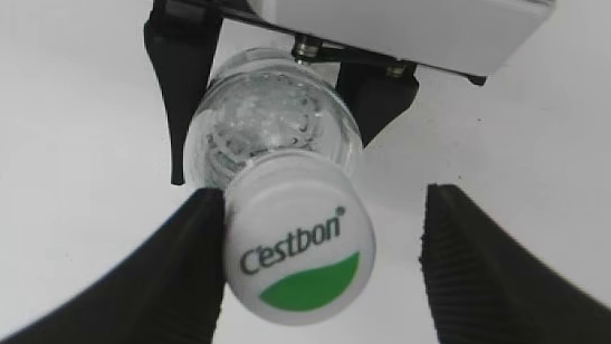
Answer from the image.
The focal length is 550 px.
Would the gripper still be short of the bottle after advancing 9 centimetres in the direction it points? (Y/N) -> N.
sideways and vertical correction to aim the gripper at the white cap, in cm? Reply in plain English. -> Needs 0.6 centimetres left and 0.4 centimetres down to point at the white cap.
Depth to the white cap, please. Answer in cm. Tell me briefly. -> Depth: 12.2 centimetres.
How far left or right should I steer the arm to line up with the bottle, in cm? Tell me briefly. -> Roughly 1.6 centimetres left.
